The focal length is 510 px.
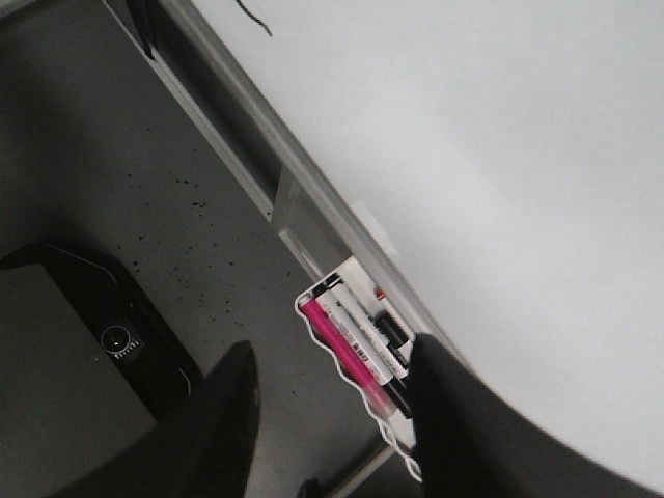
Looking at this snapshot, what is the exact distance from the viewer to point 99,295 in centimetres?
95.4

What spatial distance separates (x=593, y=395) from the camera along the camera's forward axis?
0.27 meters

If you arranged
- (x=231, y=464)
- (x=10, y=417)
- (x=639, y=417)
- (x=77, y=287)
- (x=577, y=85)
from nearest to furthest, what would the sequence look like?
(x=231, y=464) → (x=577, y=85) → (x=639, y=417) → (x=10, y=417) → (x=77, y=287)

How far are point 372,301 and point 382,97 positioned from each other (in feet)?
0.80

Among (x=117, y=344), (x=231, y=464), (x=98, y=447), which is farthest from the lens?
(x=117, y=344)

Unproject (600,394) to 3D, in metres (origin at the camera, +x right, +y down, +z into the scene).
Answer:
(0.138, 0.082, 0.269)

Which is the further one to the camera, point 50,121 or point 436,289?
point 50,121

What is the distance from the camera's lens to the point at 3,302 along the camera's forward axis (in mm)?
728

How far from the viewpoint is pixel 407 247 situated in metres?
0.31

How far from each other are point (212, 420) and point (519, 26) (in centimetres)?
21.1

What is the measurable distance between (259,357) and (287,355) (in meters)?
0.06

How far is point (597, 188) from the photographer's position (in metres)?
0.23

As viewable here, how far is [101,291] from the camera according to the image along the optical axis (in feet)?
3.15

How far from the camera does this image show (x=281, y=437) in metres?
1.08

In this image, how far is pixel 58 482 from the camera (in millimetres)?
594

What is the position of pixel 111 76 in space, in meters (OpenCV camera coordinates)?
(-0.504, -0.363, 1.149)

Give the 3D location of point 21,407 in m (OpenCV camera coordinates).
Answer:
(-0.384, 0.206, 0.624)

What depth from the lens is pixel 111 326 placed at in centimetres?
88.8

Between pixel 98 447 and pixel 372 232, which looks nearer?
pixel 372 232

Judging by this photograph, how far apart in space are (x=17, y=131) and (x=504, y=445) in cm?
127.1

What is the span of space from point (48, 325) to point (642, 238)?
811 millimetres

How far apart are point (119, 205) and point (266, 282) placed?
35.5cm

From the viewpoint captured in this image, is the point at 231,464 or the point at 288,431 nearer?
the point at 231,464
